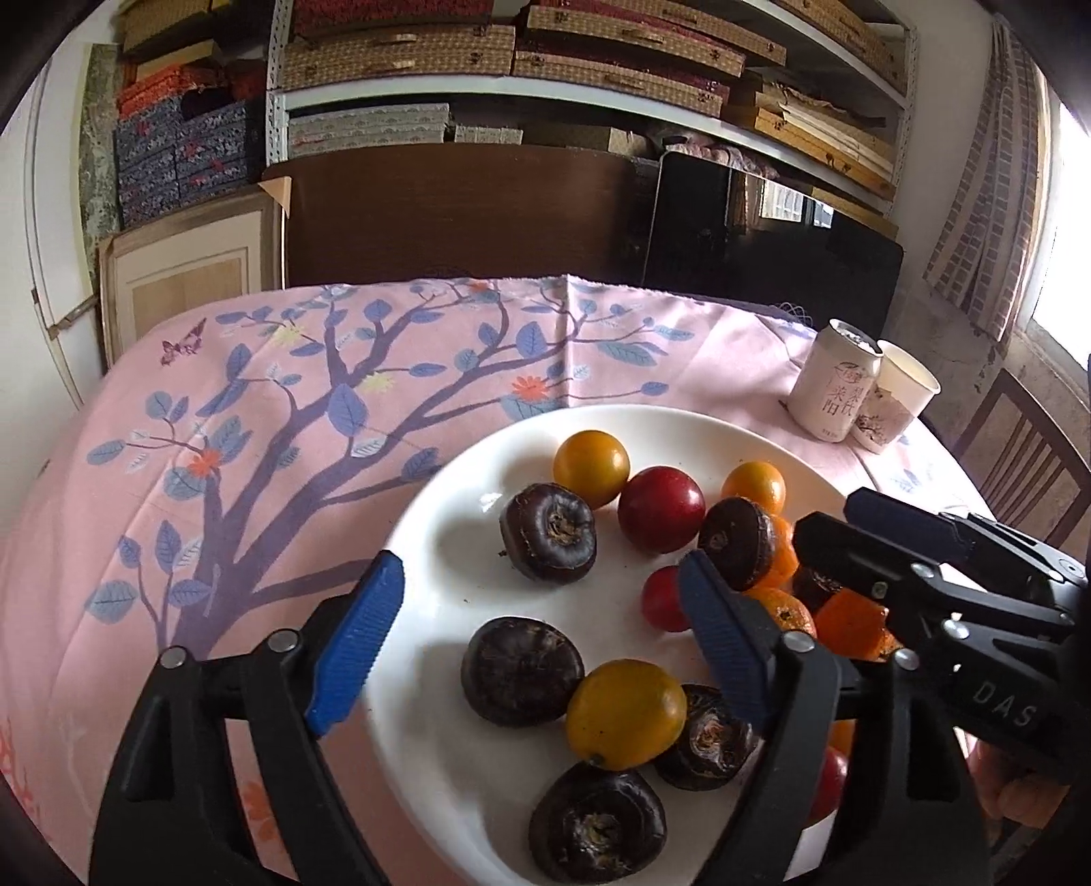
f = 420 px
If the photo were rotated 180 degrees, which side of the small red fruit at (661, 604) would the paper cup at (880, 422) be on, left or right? left
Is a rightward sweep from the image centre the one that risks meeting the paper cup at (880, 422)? yes
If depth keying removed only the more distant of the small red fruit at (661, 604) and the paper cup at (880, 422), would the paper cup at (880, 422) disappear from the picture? yes
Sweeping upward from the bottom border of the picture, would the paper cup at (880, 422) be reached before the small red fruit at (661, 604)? no
